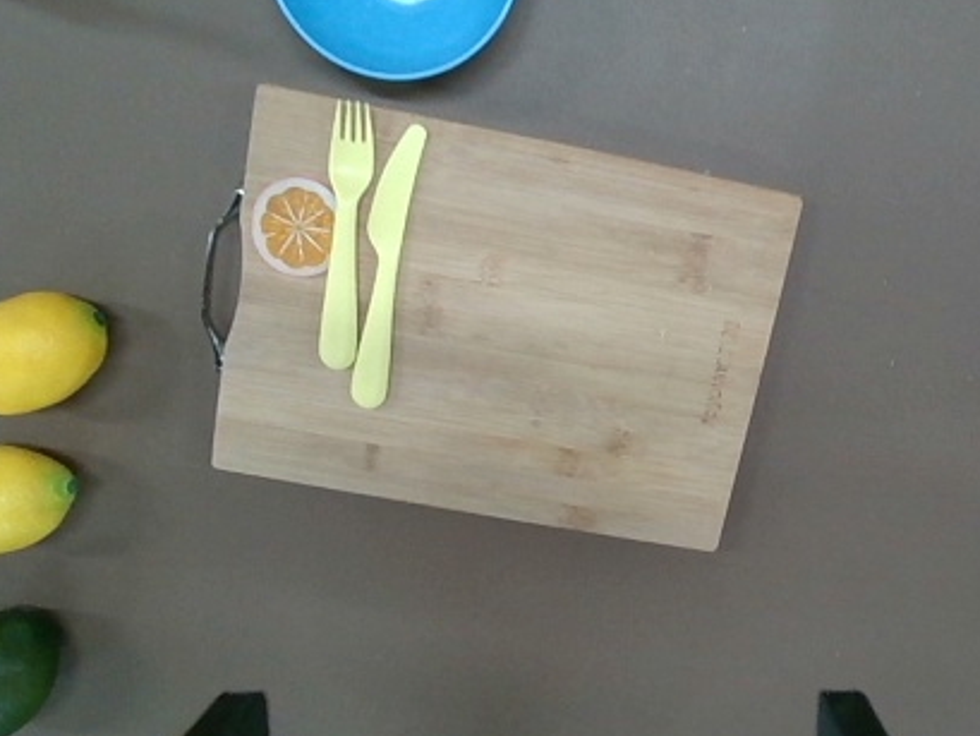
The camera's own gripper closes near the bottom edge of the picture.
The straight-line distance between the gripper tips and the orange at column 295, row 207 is 17.7 inches.
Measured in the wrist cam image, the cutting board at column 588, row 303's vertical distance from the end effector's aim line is 2.4 inches up.
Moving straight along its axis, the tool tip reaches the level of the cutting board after 16.5 inches.
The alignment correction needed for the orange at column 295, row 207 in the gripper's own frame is 6.8 inches left and 4.7 inches up.
